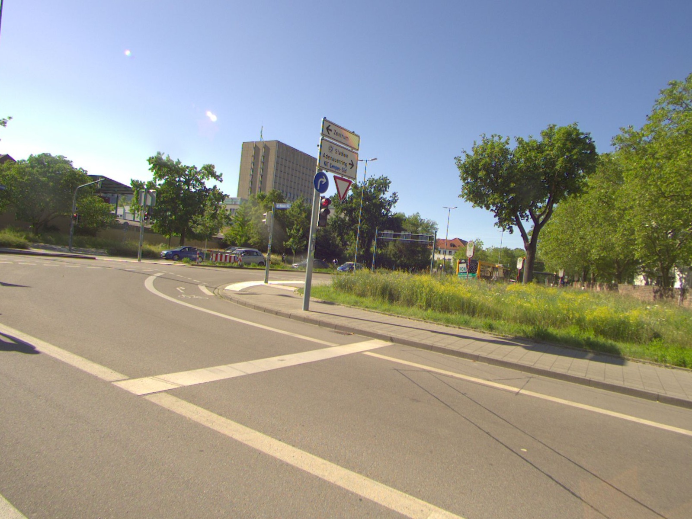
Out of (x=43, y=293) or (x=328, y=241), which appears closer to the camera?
(x=43, y=293)

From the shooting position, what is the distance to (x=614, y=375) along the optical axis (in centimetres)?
804

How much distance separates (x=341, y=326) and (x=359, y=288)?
5.40 meters

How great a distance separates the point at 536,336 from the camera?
10.9m

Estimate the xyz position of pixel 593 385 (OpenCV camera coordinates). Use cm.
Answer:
(440, 216, 745)

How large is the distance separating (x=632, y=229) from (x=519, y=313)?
32274 mm

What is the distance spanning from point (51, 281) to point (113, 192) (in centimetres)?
7592

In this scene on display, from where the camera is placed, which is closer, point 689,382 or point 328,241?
point 689,382

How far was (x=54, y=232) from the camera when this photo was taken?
47204mm

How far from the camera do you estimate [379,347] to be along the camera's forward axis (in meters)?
8.72

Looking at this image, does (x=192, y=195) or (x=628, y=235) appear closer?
(x=628, y=235)

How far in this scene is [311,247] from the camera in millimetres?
79948

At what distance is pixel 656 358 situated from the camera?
372 inches

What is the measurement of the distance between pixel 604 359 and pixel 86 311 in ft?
36.6

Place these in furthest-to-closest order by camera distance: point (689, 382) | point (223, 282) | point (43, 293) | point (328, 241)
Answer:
point (328, 241)
point (223, 282)
point (43, 293)
point (689, 382)

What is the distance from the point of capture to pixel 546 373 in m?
7.87

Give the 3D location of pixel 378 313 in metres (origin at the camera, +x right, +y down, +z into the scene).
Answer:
(1.00, 1.60, 13.07)

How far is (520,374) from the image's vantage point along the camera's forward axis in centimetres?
776

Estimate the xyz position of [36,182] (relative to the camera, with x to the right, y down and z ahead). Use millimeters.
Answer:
(-27090, -6477, 38059)

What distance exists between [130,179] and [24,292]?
46.2m

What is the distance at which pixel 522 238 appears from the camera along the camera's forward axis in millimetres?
26609

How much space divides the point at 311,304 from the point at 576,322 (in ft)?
25.6

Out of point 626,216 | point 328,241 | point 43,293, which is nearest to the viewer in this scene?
point 43,293
